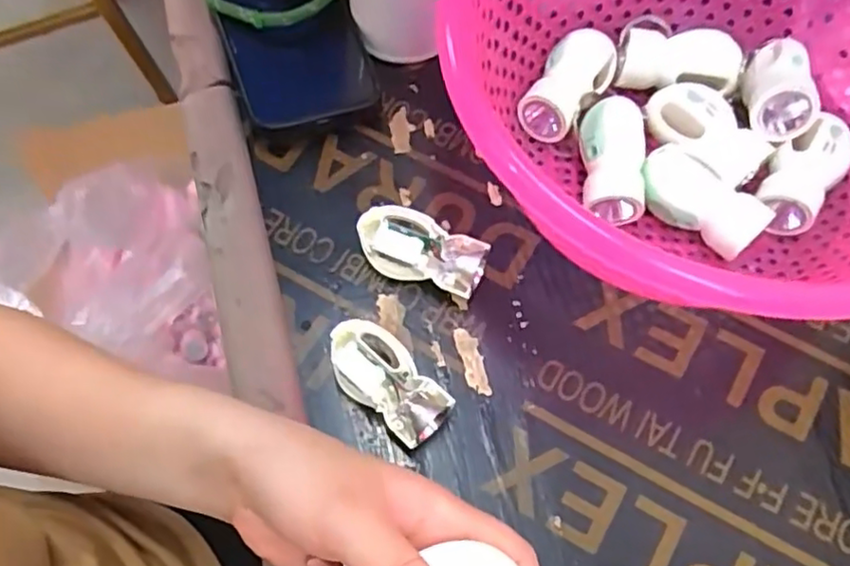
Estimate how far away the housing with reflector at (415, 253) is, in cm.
33.6
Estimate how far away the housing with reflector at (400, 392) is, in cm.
31.5
